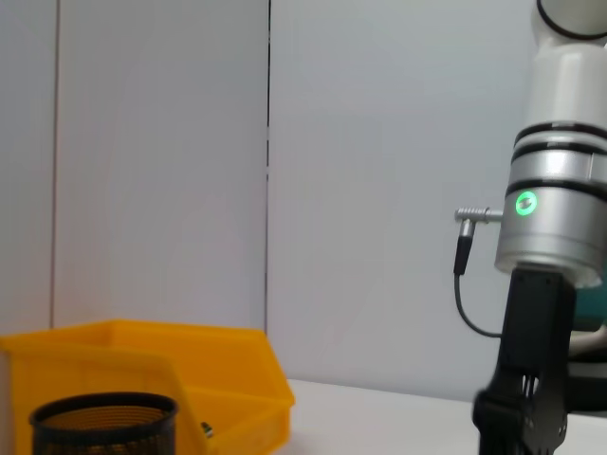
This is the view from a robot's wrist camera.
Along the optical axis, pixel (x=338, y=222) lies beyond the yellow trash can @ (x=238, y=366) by 0.316 m.
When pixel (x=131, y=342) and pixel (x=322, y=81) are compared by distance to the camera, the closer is pixel (x=131, y=342).
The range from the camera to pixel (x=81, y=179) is 0.575 m.
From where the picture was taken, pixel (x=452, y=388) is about 0.782 m away.
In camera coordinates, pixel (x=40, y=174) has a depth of 0.533 m.
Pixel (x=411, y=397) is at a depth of 0.767 m.
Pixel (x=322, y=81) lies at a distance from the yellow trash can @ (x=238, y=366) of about 0.492 m.
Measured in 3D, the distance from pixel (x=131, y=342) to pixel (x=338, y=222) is 0.372 m.
